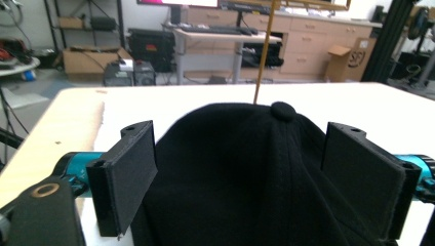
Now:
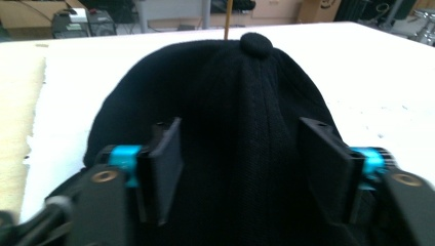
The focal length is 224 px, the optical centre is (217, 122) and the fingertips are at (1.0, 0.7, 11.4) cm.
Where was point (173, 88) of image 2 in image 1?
[212, 139]
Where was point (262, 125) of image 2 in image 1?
[286, 174]
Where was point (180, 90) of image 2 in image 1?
[217, 141]
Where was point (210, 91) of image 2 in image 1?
[243, 144]
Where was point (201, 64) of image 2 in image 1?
[238, 122]
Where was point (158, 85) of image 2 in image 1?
[199, 135]
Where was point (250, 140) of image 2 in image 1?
[276, 184]
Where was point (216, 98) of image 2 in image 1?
[247, 151]
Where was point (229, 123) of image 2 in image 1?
[257, 173]
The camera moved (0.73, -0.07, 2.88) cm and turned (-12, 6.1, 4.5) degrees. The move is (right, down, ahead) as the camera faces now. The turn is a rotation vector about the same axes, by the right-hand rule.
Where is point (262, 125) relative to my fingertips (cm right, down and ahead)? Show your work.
Same point in image 1: (286, 174)
Lens distortion: small
Corrected for the turn = (286, 174) rotated by (12, -6.1, -4.5) degrees = (261, 121)
Shift in y = 121 − 125 = -4 px, too small to triangulate
Depth ≈ 11.3 cm
Right of the camera = (x − centre x) × depth ÷ focal length = (262 − 217) × 11.3 ÷ 224 = 2.3 cm
Down from the camera = (y − centre y) × depth ÷ focal length = (125 − 122) × 11.3 ÷ 224 = 0.2 cm
Offset = (right, down, depth) − fingertips = (2.3, 0.2, 11.3) − (1.0, 0.7, 11.4) = (1.3, -0.5, -0.1) cm
Between the fingers? yes
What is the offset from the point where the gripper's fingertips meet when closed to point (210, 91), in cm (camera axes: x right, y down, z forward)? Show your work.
Same point in image 1: (243, 144)
Lens distortion: small
Corrected for the turn = (243, 144) rotated by (12, -6.1, -4.5) degrees = (219, 96)
Shift in x = 219 − 210 = 9 px, too small to triangulate
Depth ≈ 13.5 cm
Right of the camera = (x − centre x) × depth ÷ focal length = (210 − 217) × 13.5 ÷ 224 = -0.4 cm
Down from the camera = (y − centre y) × depth ÷ focal length = (91 − 122) × 13.5 ÷ 224 = -1.9 cm
Offset = (right, down, depth) − fingertips = (-0.4, -1.9, 13.5) − (1.0, 0.7, 11.4) = (-1.4, -2.6, 2.1) cm
Between the fingers? no
